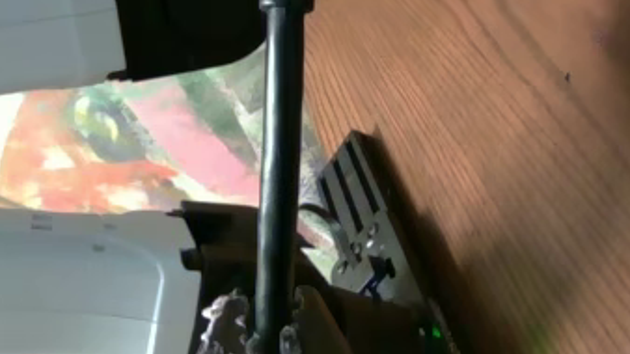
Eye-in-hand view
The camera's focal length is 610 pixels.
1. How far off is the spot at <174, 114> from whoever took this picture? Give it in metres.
0.879 metres
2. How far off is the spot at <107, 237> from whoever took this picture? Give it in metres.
0.252 metres
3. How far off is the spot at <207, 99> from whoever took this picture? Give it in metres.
0.880 metres
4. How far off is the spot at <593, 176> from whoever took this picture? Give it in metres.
0.315 metres
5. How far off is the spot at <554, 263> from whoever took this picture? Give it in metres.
0.322 metres
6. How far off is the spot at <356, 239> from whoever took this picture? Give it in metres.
0.426 metres
